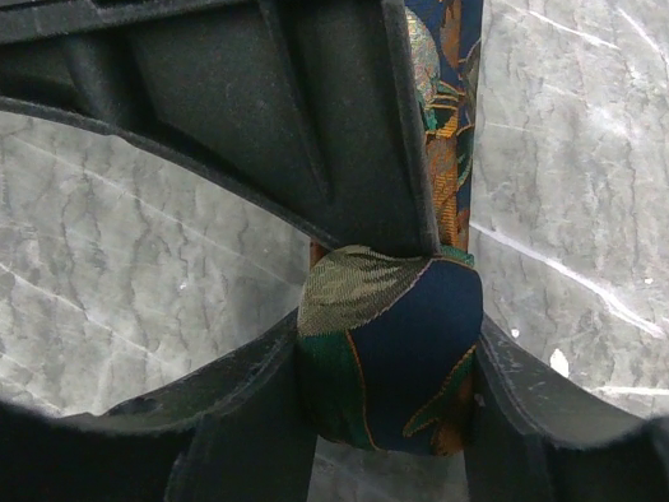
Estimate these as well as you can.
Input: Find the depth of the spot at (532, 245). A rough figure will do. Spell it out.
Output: One hundred fifty-seven millimetres
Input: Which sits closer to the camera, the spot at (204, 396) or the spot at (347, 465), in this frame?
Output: The spot at (204, 396)
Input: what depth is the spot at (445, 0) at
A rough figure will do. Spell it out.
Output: One hundred sixty millimetres
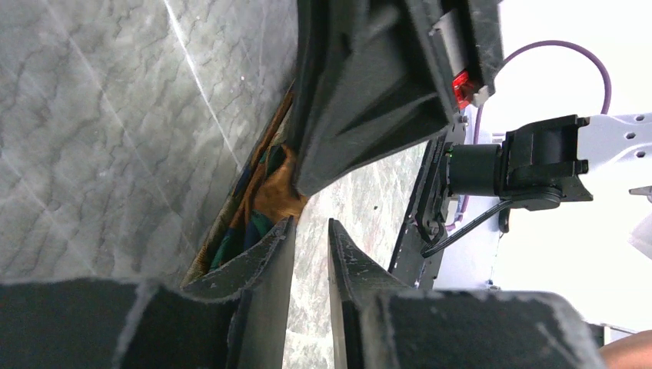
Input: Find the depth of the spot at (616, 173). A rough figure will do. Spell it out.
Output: Two hundred ninety-one millimetres
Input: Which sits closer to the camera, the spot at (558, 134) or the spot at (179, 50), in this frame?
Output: The spot at (179, 50)
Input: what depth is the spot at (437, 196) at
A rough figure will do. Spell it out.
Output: Three hundred ninety-one millimetres
